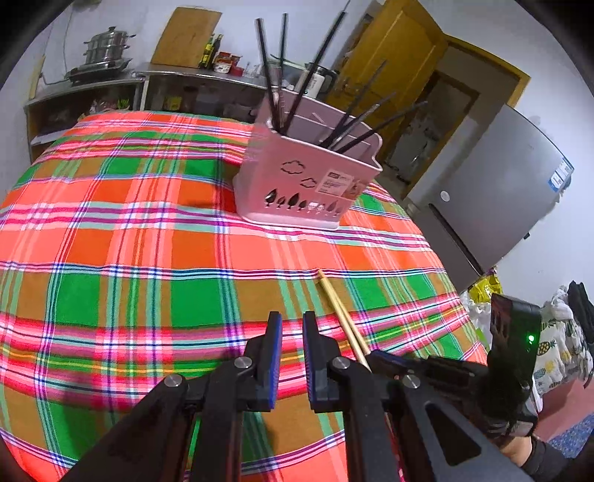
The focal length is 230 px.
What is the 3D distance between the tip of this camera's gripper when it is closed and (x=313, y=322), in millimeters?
23

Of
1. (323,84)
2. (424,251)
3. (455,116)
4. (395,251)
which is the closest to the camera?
(395,251)

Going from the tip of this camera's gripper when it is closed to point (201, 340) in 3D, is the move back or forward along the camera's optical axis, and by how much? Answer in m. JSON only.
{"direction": "forward", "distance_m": 0.023}

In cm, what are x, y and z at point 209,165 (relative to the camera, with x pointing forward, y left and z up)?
(28.0, 11.7, 12.9)

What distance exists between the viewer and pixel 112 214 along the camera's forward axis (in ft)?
0.575

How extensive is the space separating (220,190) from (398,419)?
0.281m

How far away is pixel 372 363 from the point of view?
7.36 inches

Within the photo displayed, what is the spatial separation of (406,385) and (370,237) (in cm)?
30.2

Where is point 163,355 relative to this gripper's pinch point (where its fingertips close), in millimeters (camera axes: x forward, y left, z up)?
(3, 94, -34)

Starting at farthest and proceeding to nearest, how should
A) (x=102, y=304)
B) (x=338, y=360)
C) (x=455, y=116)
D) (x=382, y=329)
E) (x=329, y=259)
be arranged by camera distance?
(x=455, y=116) → (x=329, y=259) → (x=382, y=329) → (x=102, y=304) → (x=338, y=360)

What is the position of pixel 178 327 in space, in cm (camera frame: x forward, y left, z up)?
(15.2, 8.8, -5.2)

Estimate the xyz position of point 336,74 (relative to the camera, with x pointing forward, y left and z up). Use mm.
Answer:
(1037, -254, 1130)

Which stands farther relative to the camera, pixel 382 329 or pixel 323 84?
pixel 323 84

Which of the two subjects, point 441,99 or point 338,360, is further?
point 441,99

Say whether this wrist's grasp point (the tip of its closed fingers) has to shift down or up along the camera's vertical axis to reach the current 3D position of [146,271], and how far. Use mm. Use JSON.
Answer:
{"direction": "up", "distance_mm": 25}

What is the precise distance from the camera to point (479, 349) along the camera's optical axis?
0.284 metres

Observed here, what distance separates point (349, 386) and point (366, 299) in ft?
0.652

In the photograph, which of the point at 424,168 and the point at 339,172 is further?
the point at 424,168

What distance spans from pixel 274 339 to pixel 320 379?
0.100 feet

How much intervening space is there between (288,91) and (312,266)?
0.705ft

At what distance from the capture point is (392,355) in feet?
0.625

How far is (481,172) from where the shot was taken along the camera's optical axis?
0.774 metres

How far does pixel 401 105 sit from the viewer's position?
1.479 m

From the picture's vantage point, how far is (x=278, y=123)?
0.188m

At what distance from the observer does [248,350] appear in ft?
0.299

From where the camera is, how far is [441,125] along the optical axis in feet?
8.673

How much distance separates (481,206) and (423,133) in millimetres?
3217
